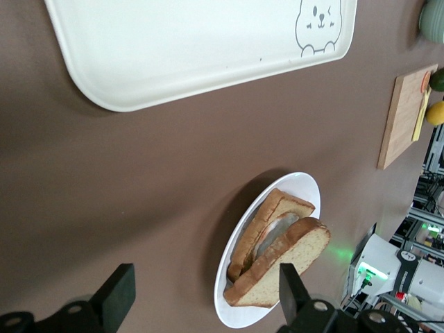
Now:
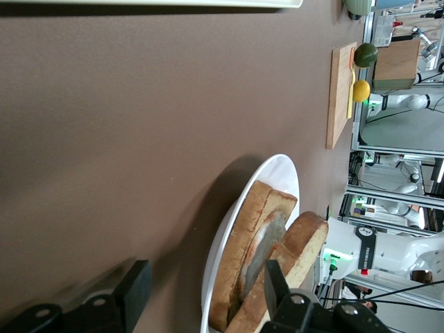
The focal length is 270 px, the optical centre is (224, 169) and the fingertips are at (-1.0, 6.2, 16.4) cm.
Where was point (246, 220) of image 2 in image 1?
[263, 213]
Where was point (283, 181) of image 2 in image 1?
[304, 192]
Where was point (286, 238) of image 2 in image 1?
[288, 231]
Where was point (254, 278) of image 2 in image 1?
[262, 253]
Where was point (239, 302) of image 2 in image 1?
[250, 268]
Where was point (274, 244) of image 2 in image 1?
[281, 234]
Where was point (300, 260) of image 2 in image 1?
[295, 248]
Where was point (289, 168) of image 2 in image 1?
[310, 183]
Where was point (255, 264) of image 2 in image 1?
[266, 245]
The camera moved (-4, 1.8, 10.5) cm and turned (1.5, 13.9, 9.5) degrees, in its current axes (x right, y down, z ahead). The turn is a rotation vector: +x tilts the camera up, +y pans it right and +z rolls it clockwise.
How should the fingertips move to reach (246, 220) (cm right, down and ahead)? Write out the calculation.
In image 1: (263, 213)
Lens distortion: small
Without the rotation = (263, 213) rotated by (-1.5, -13.9, -9.5) degrees = (205, 218)
Shift in x = 205 - 246 = -41 px
Pixels from centre = 205 - 224 = -19 px
Depth = (focal length * move right - pixels from centre * move ahead) / shift = (270 * (-4) - (-19) * 10.5) / (-41) = (-1080 - (-199.5)) / (-41) = -880.5 / (-41) = 21.5 cm
Right of the camera = (x - centre x) * depth / focal length = (246 - 224) * 21.5 / 270 = 1.8 cm
Down from the camera = (y - centre y) * depth / focal length = (220 - 169) * 21.5 / 270 = 4.1 cm
Offset = (right, down, depth) - fingertips = (1.8, 4.1, 21.5) - (-1.0, 6.2, 16.4) = (2.8, -2.1, 5.1) cm
Would closing now pinch that exact spot? no
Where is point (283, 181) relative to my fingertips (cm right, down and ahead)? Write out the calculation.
In image 1: (304, 192)
Lens distortion: small
Without the rotation = (304, 192) rotated by (-1.5, -13.9, -9.5) degrees = (240, 190)
Shift in x = 240 - 283 = -43 px
Pixels from centre = 240 - 224 = 16 px
Depth = (focal length * move right - pixels from centre * move ahead) / shift = (270 * (-4) - 16 * 10.5) / (-43) = (-1080 - 168) / (-43) = -1248 / (-43) = 29.0 cm
Right of the camera = (x - centre x) * depth / focal length = (283 - 224) * 29.0 / 270 = 6.3 cm
Down from the camera = (y - centre y) * depth / focal length = (181 - 169) * 29.0 / 270 = 1.3 cm
Offset = (right, down, depth) - fingertips = (6.3, 1.3, 29.0) - (-1.0, 6.2, 16.4) = (7.3, -4.9, 12.6) cm
Would closing now pinch that exact spot? no
